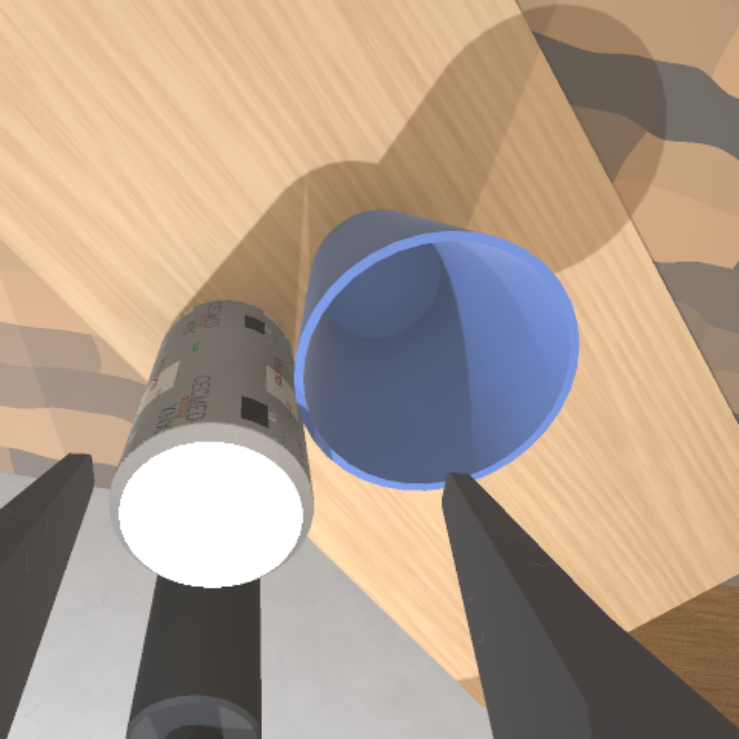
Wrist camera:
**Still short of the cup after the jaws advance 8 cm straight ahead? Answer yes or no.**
yes

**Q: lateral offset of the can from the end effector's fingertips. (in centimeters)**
Roughly 2 cm to the left for the can.

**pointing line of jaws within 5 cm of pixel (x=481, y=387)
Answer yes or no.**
no

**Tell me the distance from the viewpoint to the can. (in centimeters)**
It's roughly 18 cm from the lens.

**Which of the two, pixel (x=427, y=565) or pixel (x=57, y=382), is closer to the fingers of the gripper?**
Pretty sure it's pixel (x=57, y=382).

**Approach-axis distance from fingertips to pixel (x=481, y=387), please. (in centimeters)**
Still 12 cm.

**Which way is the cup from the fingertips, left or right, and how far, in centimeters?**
Should be 7 cm to the right.

